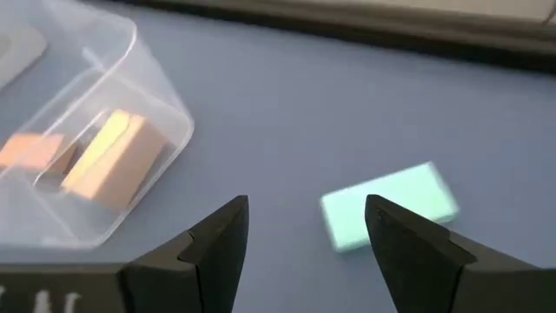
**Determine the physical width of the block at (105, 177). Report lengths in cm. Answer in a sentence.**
The span of the block at (105, 177) from edge to edge is 3.9 cm.

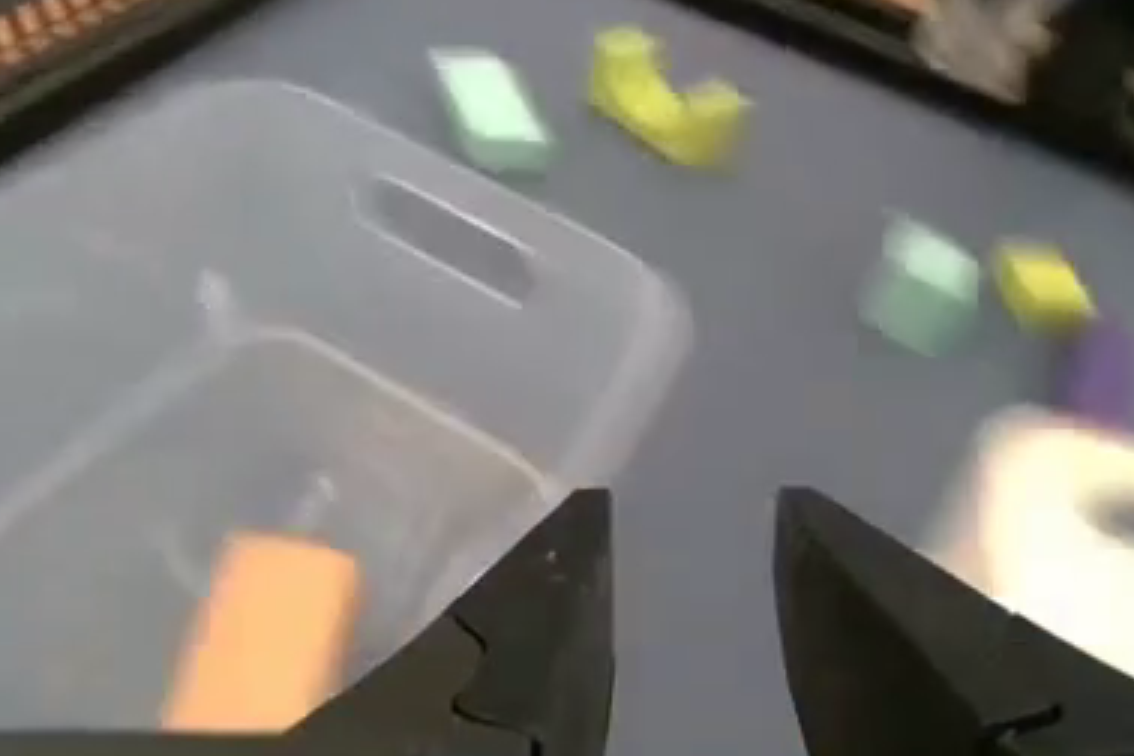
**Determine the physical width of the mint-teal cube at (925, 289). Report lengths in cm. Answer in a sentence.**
The span of the mint-teal cube at (925, 289) from edge to edge is 4.0 cm.

